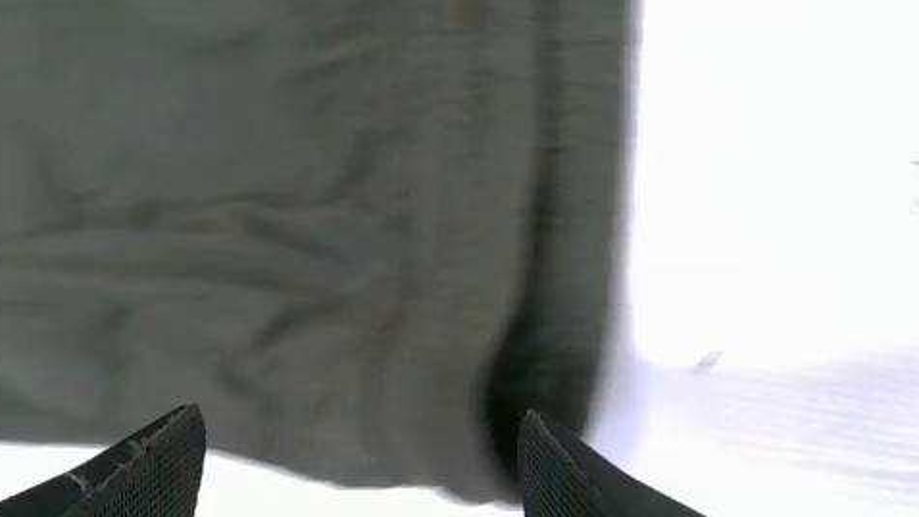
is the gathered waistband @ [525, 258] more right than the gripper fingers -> Yes.
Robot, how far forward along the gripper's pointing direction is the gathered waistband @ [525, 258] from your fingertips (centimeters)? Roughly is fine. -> 10
